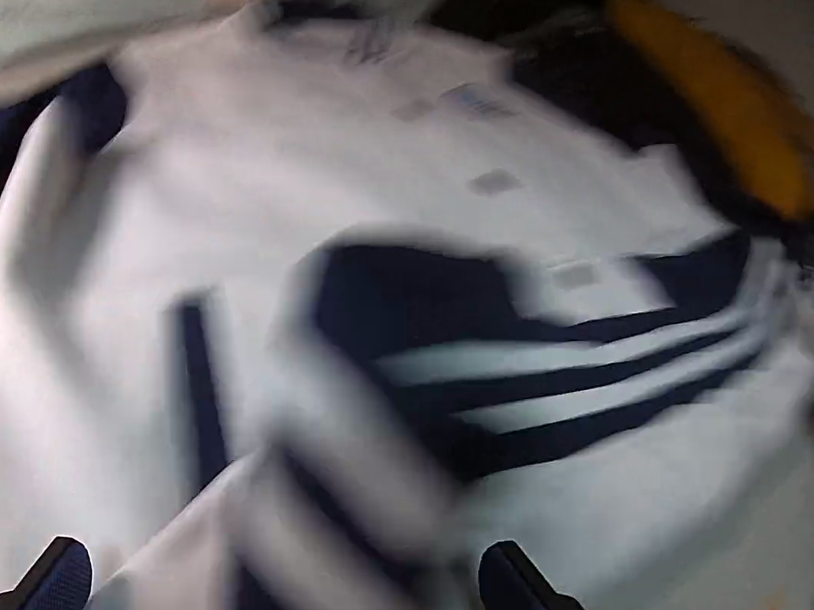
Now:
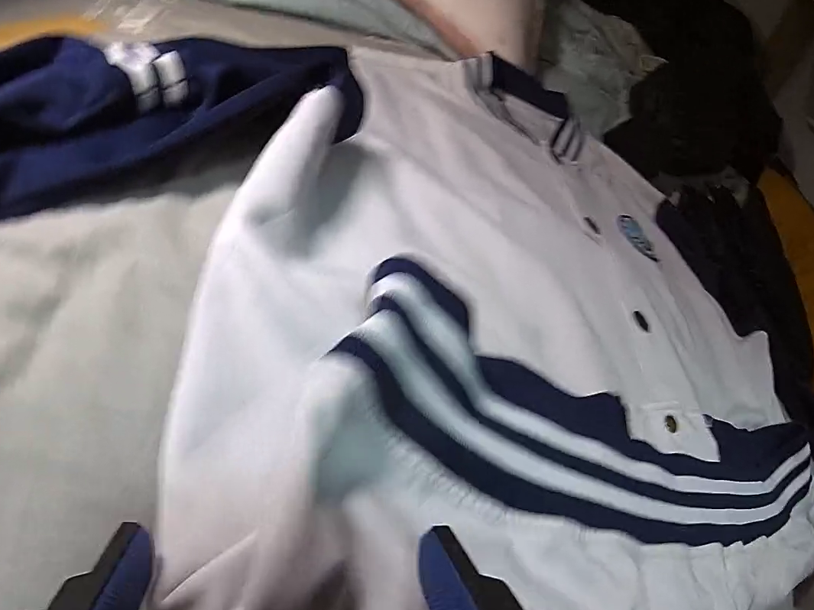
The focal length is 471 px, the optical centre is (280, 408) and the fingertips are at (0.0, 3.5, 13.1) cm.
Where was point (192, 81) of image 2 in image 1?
out of view
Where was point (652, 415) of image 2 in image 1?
[540, 280]
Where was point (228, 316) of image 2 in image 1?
out of view
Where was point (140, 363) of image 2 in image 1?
out of view
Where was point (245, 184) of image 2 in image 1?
out of view
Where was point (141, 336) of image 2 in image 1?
out of view
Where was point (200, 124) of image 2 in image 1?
out of view
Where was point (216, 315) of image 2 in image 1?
out of view
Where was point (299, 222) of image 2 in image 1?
[53, 254]
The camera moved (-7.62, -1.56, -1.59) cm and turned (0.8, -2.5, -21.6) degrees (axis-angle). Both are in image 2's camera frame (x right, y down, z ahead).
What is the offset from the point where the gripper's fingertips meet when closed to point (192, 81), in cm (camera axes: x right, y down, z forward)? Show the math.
Same point in image 1: out of view, so can't triangulate
Estimated depth: about 23.2 cm
Right of the camera: about -5.4 cm
Down from the camera: about -19.9 cm
From the fingertips = (right, down, depth) - fingertips = (-5.4, -19.9, 23.2) - (0.0, 3.5, 13.1) = (-5.4, -23.4, 10.1) cm
Between the fingers? no
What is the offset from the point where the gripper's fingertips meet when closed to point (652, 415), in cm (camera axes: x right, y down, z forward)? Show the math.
Same point in image 1: (540, 280)
Lens distortion: too large to triangulate
Estimated depth: about 22.3 cm
Right of the camera: about 22.9 cm
Down from the camera: about 0.4 cm
From the fingertips = (right, down, depth) - fingertips = (22.9, 0.4, 22.3) - (0.0, 3.5, 13.1) = (22.9, -3.1, 9.2) cm
Between the fingers? no
